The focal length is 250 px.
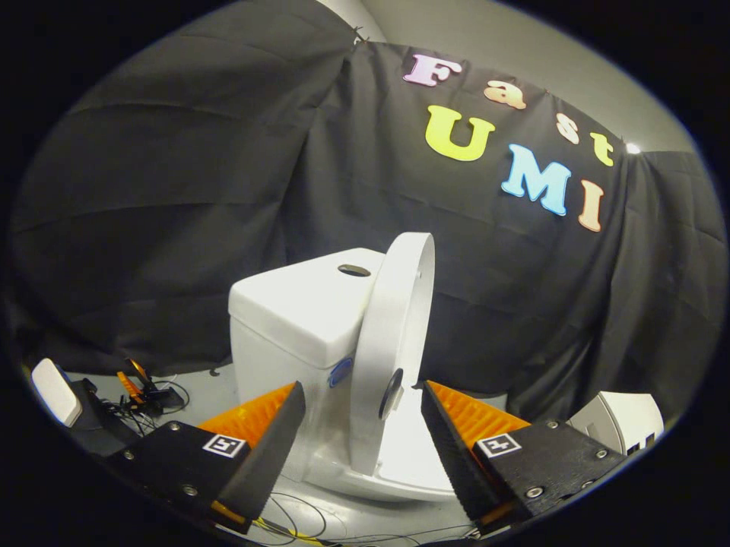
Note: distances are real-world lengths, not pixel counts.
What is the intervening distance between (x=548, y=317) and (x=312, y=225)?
4.383 ft

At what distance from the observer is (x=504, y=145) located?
892 millimetres

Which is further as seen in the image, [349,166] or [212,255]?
[349,166]

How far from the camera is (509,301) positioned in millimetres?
1043

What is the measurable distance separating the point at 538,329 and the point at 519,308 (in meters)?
0.220

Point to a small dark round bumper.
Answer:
(391, 393)

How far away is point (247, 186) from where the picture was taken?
34.24 inches

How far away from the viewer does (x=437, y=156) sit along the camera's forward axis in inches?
37.89

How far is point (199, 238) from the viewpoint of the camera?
2.518 ft

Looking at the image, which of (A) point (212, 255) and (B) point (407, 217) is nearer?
(A) point (212, 255)

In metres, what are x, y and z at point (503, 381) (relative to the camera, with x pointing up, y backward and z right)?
(-0.755, -1.184, 0.849)

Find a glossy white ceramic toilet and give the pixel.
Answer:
(303, 333)

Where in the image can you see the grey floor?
(203, 394)

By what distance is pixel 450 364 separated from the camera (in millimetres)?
1194

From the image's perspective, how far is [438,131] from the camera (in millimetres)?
939

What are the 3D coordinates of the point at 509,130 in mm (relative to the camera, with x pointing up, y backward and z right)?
(851, -868, 736)

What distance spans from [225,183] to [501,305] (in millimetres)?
1361

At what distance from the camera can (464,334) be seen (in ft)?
3.711

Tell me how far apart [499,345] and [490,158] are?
3.582ft

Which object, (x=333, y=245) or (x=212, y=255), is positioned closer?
(x=212, y=255)

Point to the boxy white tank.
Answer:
(298, 303)
